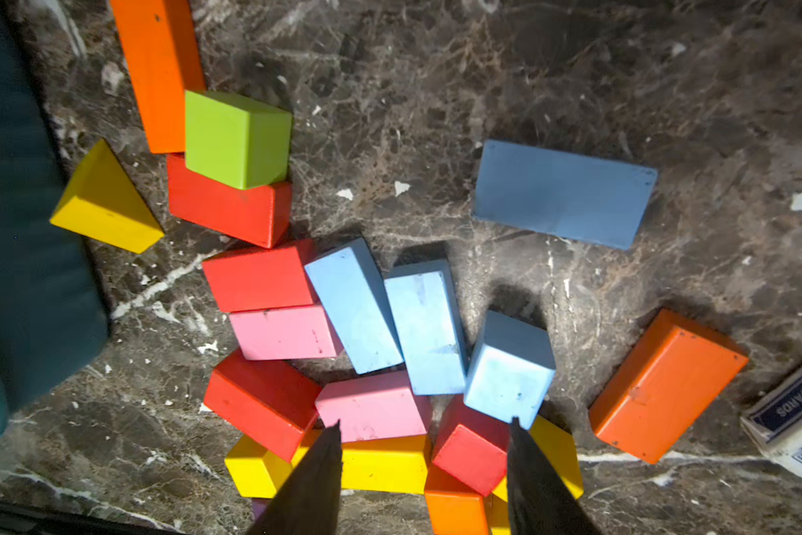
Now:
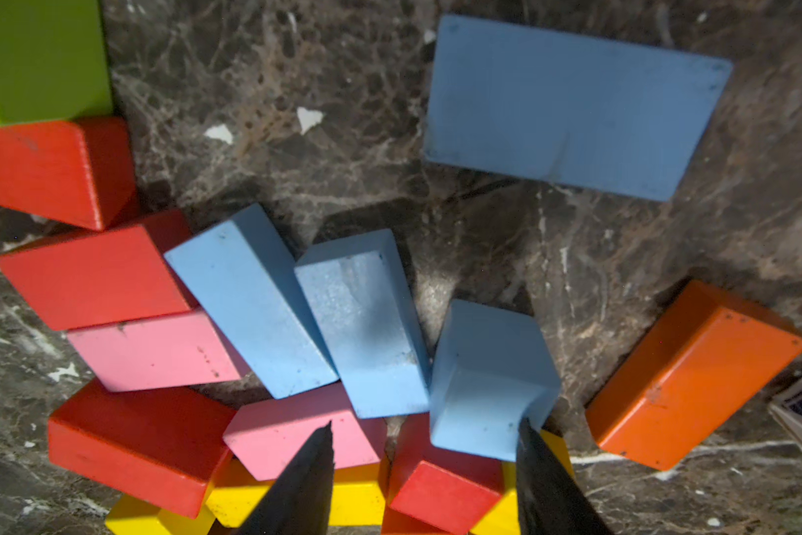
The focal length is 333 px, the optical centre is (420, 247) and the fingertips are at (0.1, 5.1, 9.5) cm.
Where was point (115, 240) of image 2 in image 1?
[276, 255]
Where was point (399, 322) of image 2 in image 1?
[449, 324]
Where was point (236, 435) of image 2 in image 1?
[324, 401]
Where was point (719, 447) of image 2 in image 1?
[706, 457]
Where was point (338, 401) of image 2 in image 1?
[401, 379]
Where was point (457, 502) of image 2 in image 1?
[483, 463]
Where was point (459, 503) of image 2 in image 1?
[484, 464]
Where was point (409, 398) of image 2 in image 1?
[451, 381]
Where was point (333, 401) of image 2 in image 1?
[397, 380]
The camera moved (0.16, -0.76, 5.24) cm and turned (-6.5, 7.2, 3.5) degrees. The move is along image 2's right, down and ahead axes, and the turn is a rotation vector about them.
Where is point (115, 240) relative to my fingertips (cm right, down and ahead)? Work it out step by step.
Same point in image 1: (276, 255)
Lens distortion: small
Corrected for the turn = (276, 255) rotated by (6.5, -7.2, -3.5) degrees = (222, 227)
Disparity in x = 222 - 115 = 107 px
Pixels from centre = 222 - 420 = -198 px
Depth = (focal length * move right - pixels from centre * move ahead) / disparity = (333 * 0.16 - (-198) * 5.24) / 107 = (53.28 - (-1037.52)) / 107 = 1090.8 / 107 = 10.2 cm
Right of the camera = (x - centre x) * depth / focal length = (115 - 420) * 10.2 / 333 = -9.3 cm
Down from the camera = (y - centre y) * depth / focal length = (240 - 247) * 10.2 / 333 = -0.2 cm
From the fingertips = (right, down, depth) - fingertips = (-9.3, -0.2, 10.2) - (0.1, 5.1, 9.5) = (-9.4, -5.3, 0.7) cm
If I closed now, would that point be between the fingertips? no
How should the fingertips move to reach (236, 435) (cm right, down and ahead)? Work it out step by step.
Same point in image 1: (324, 401)
Lens distortion: small
Corrected for the turn = (324, 401) rotated by (6.5, -7.2, -3.5) degrees = (291, 369)
Disparity in y = 369 - 435 = -66 px
Pixels from centre = 369 - 247 = 122 px
Depth = (focal length * move down - pixels from centre * move ahead) / disparity = (333 * (-0.76) - 122 * 5.24) / (-66) = (-253.08 - 639.28) / (-66) = -892.36 / (-66) = 13.5 cm
Right of the camera: about -7.5 cm
Down from the camera: about 7.1 cm
From the fingertips = (right, down, depth) - fingertips = (-7.5, 7.1, 13.5) - (0.1, 5.1, 9.5) = (-7.6, 2.0, 4.0) cm
If I closed now, would that point be between the fingertips? no
